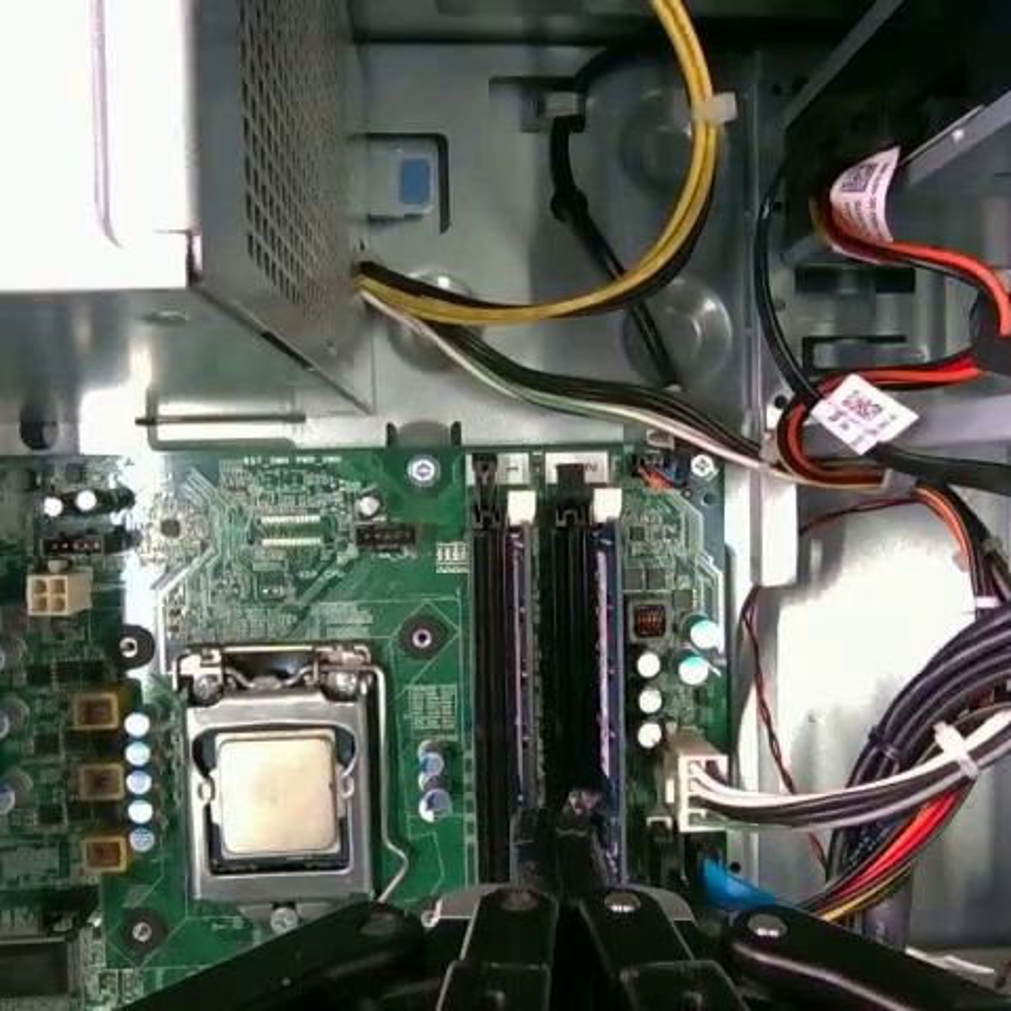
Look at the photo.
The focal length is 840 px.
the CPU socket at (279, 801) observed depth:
21.2 centimetres
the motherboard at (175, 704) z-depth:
21.3 centimetres
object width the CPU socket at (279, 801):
4.6 centimetres
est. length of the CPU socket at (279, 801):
6.5 centimetres
